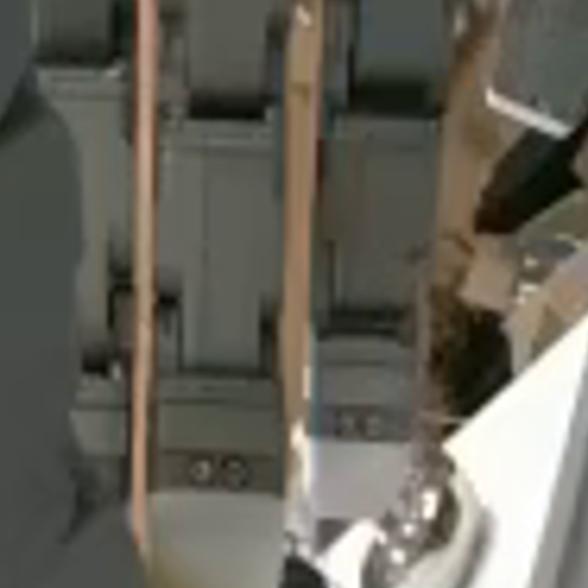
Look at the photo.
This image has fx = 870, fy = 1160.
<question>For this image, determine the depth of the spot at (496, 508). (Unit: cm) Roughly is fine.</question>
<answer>That's 69 cm.</answer>
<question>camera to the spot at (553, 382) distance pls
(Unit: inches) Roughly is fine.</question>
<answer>That's 28 in.</answer>
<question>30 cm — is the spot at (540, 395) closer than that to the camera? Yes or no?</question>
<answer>No</answer>
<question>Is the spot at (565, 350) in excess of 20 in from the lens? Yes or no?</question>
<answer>Yes</answer>
